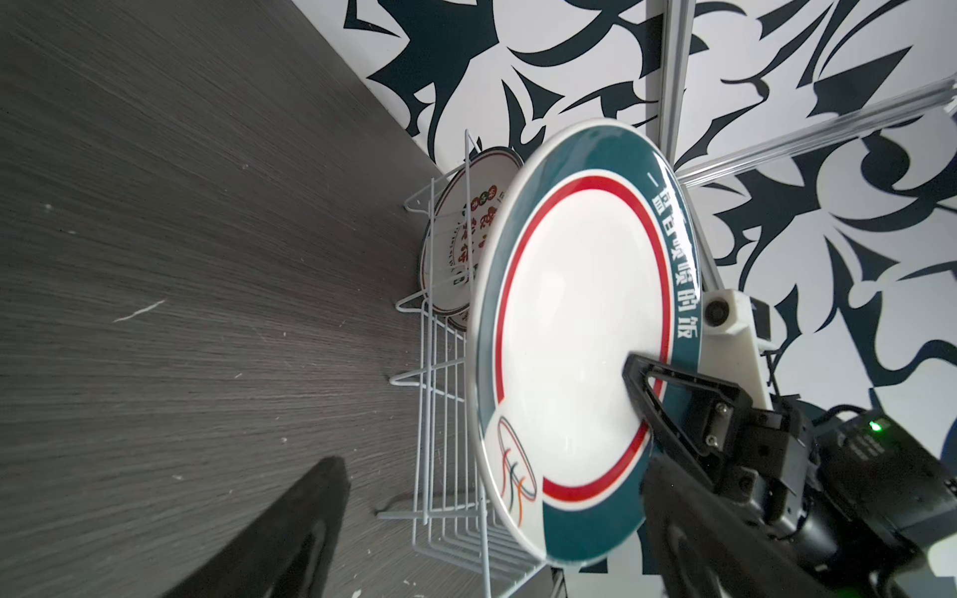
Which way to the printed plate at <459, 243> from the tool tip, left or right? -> Left.
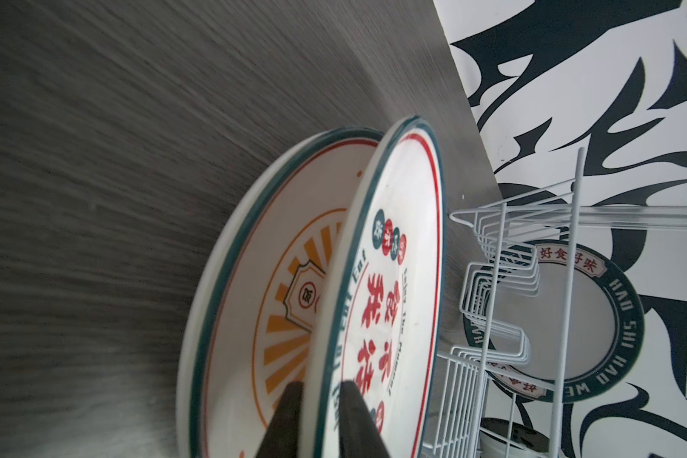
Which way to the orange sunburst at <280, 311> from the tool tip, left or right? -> Left.
